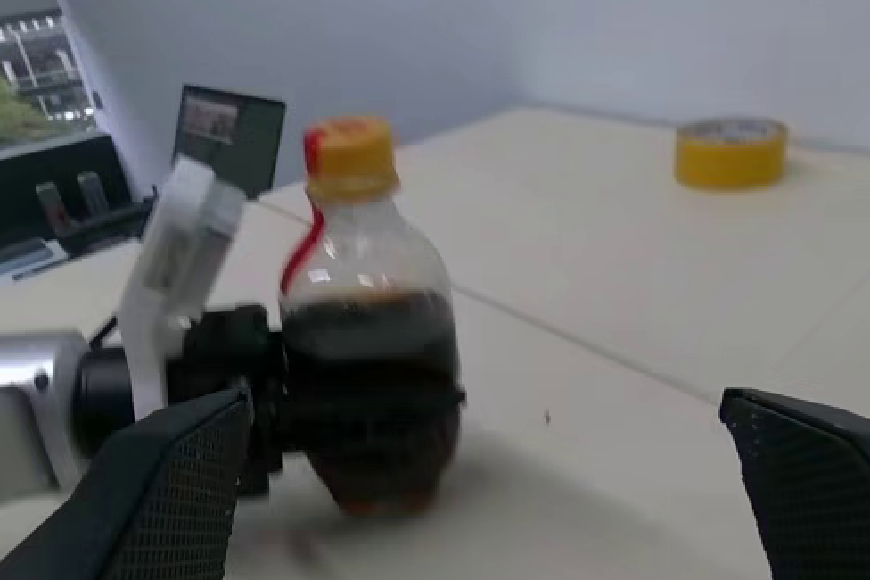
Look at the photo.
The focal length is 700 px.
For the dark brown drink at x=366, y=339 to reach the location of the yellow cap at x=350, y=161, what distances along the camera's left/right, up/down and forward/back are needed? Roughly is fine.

0 in to the left / 2 in up / 1 in back

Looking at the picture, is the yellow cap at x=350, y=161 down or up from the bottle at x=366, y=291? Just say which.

up

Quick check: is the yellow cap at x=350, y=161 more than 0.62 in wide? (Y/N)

Y

